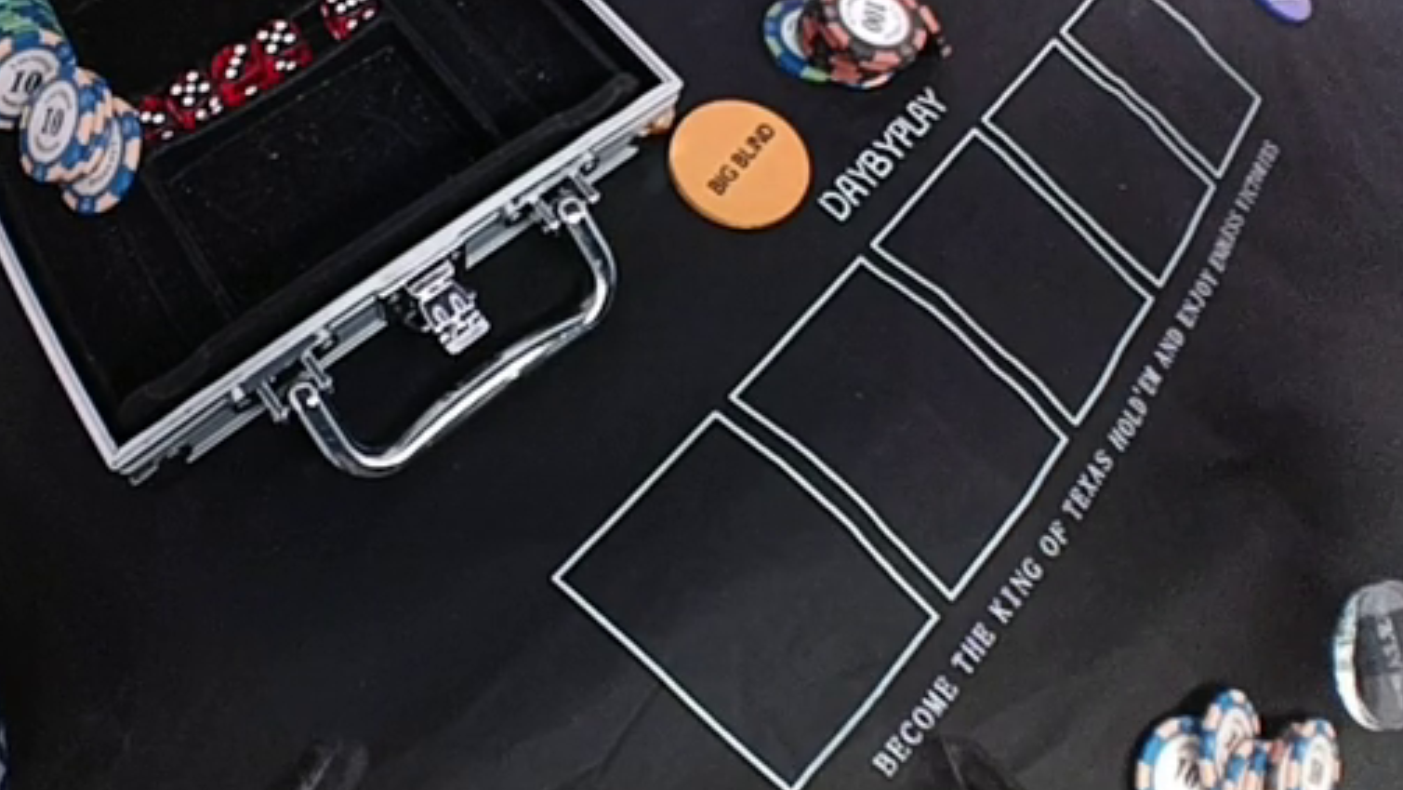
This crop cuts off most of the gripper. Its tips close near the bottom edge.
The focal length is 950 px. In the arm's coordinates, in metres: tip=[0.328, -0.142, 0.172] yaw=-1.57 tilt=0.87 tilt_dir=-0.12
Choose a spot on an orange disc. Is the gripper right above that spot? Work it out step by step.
Orange disc: at (737, 157)
Spot straight below the gripper: (556, 735)
Gap right in the image ≈ 0.055 m
Gap up in the image ≈ 0.186 m
Image right, in the arm's axes = (cos(yaw), sin(yaw)) = (cos(-1.57), sin(-1.57)) = (0.001, -1.000)
Image up, in the arm's axes = (-sin(yaw), cos(yaw)) = (1.000, 0.001)
Move = gap right · image right + gap up · image up = 0.055 · (0.001, -1.000) + 0.186 · (1.000, 0.001) = (0.186, -0.055) m
New position = tip + move = (0.328, -0.142) + (0.186, -0.055) = (0.514, -0.197) m
Distance to move = √(0.186² + (-0.055)²) = 0.194 m
Lined up (within 0.02 m)? 0.194 ≥ 0.02, so no
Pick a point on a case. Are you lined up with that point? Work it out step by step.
Case: at (327, 219)
Spot straight below the gripper: (556, 735)
Gap right in the image ≈ -0.078 m
Gap up in the image ≈ 0.150 m
Image right, in the arm's axes = (cos(yaw), sin(yaw)) = (cos(-1.57), sin(-1.57)) = (0.001, -1.000)
Image up, in the arm's axes = (-sin(yaw), cos(yaw)) = (1.000, 0.001)
Move = gap right · image right + gap up · image up = -0.078 · (0.001, -1.000) + 0.150 · (1.000, 0.001) = (0.150, 0.078) m
New position = tip + move = (0.328, -0.142) + (0.150, 0.078) = (0.478, -0.064) m
Distance to move = √(0.150² + 0.078²) = 0.169 m
Lined up (within 0.02 m)? 0.169 ≥ 0.02, so no
